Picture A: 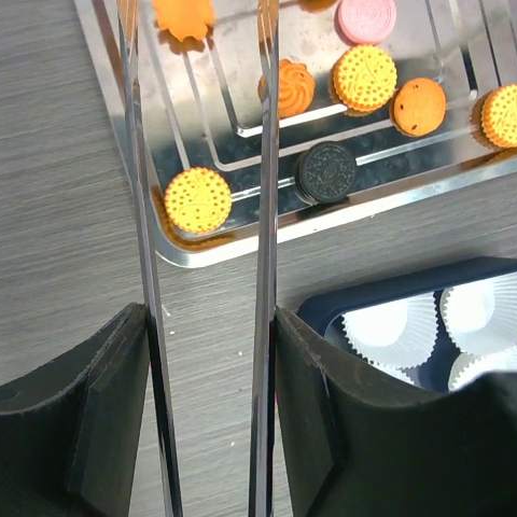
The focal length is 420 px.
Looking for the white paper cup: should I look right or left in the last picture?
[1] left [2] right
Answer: 2
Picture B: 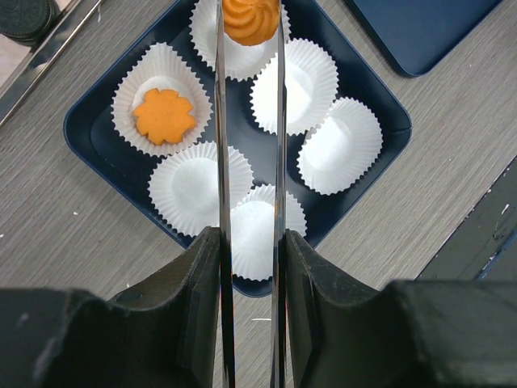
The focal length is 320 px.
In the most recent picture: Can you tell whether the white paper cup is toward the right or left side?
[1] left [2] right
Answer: 1
